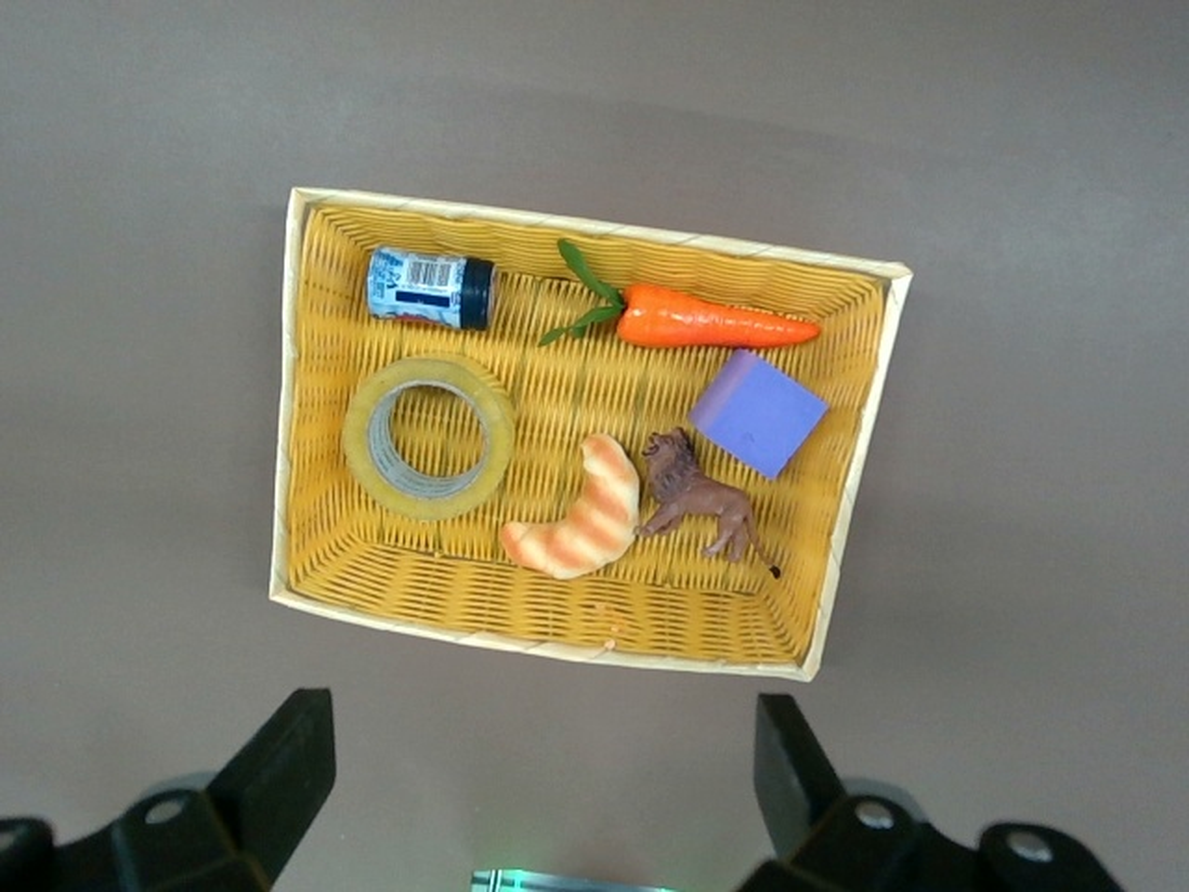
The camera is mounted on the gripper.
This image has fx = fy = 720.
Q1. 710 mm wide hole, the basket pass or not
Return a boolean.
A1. true

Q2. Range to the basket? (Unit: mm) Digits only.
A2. 542

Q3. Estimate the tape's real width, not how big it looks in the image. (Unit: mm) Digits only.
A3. 114

